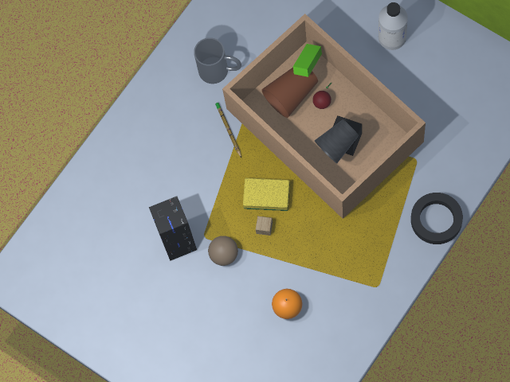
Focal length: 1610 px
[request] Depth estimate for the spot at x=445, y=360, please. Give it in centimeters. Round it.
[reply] 414
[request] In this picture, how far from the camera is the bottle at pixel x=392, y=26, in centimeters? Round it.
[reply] 365
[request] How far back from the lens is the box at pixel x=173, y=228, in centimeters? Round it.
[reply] 343
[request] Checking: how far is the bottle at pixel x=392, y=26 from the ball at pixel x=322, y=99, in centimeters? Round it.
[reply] 23
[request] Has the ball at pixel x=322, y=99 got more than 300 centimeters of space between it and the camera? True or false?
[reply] True
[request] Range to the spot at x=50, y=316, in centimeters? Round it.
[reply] 359
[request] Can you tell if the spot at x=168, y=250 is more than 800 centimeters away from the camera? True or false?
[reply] False
